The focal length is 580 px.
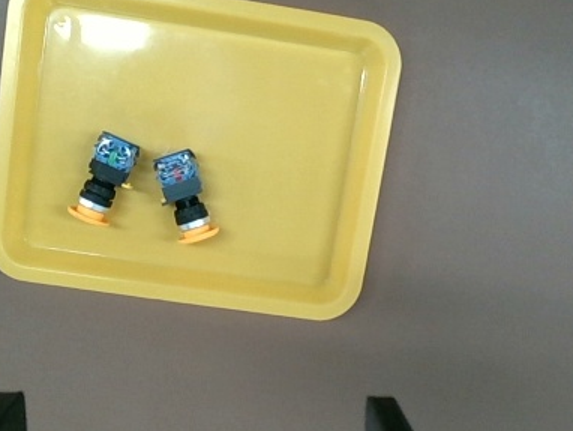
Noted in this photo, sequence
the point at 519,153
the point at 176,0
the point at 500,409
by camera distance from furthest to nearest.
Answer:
the point at 500,409 → the point at 519,153 → the point at 176,0

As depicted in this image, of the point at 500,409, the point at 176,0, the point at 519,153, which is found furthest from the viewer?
the point at 500,409

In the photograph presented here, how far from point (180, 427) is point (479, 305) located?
310 millimetres

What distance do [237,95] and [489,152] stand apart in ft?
0.786

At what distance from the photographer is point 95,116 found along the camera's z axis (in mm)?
504

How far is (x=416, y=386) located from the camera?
0.581m

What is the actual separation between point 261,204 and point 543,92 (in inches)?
11.04

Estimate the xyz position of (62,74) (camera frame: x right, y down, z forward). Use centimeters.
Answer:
(-19.8, -12.4, 49.4)

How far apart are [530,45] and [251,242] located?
0.312 meters

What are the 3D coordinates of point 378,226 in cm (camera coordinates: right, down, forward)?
(8.5, 1.0, 55.1)

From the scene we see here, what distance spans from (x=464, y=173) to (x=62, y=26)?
38.7 cm

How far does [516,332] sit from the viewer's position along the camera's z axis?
58.5 centimetres

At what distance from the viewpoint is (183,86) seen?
1.670ft

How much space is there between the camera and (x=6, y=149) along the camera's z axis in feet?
1.545

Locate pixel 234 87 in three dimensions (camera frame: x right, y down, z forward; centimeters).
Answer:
(-4.7, -11.4, 51.5)

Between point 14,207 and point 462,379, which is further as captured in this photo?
point 462,379

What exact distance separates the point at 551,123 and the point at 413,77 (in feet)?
0.455

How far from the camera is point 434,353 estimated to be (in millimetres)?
578

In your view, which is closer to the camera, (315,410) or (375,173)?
(375,173)

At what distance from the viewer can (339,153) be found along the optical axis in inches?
21.10

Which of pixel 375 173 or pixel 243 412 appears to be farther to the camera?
pixel 243 412

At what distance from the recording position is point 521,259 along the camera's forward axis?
1.881ft

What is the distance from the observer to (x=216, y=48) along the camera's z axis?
0.507 meters
